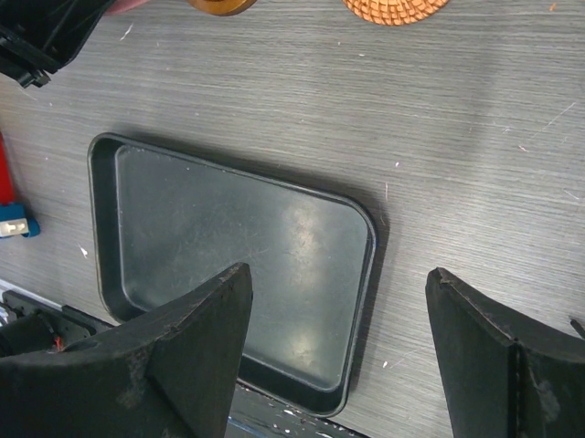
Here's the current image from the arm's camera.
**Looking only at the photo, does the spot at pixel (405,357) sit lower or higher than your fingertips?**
lower

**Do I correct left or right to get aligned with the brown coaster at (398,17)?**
right

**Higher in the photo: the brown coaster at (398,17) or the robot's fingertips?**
the brown coaster at (398,17)

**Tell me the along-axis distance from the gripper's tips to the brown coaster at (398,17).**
approx. 22.1 cm

